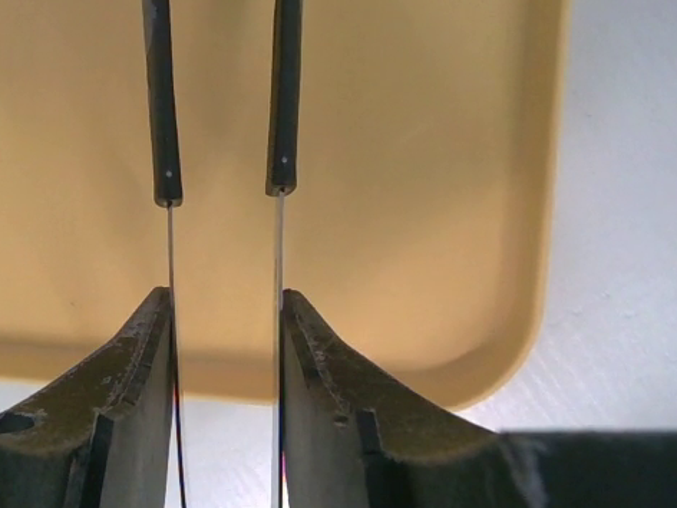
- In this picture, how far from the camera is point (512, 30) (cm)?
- It's about 17.8 centimetres away.
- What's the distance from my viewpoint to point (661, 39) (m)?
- It's 0.180 metres away.
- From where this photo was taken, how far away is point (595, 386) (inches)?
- About 7.9 inches from the camera.
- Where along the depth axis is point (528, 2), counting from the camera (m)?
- The camera is 0.177 metres from point (528, 2).
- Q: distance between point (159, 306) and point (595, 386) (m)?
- 0.138 metres or so.
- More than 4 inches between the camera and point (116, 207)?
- yep
